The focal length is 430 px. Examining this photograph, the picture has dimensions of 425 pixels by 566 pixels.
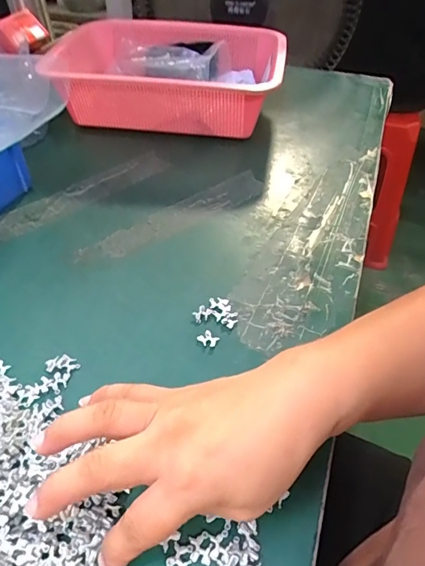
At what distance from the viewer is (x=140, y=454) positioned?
21.0 centimetres

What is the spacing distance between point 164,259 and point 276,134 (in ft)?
0.939

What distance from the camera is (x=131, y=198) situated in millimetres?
463

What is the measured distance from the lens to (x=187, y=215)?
0.447 metres

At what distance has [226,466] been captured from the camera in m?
0.199

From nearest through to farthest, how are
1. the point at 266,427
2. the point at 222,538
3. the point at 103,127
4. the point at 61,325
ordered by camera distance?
the point at 266,427, the point at 222,538, the point at 61,325, the point at 103,127

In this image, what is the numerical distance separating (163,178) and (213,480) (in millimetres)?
371

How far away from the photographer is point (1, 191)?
439 millimetres

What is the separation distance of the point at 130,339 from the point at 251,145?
0.335 metres

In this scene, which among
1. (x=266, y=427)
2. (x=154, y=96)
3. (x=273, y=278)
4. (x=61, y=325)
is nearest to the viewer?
(x=266, y=427)

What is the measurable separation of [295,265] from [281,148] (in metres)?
0.210

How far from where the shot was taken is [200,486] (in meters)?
0.195

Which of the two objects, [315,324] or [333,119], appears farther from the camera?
[333,119]

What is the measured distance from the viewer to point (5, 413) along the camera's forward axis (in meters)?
0.275

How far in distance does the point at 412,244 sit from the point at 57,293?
1.492m

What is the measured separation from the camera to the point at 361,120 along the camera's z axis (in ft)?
1.971

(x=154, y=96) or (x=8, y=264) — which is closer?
(x=8, y=264)

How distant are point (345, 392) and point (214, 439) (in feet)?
0.250

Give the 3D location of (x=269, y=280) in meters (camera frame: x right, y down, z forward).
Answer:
(0.051, -0.002, 0.384)

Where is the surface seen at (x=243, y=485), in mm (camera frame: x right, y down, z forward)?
(15, 95, 200)

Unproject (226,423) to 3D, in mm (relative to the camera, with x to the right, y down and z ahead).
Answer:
(7, 70, 211)

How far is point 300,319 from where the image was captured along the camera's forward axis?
1.158ft
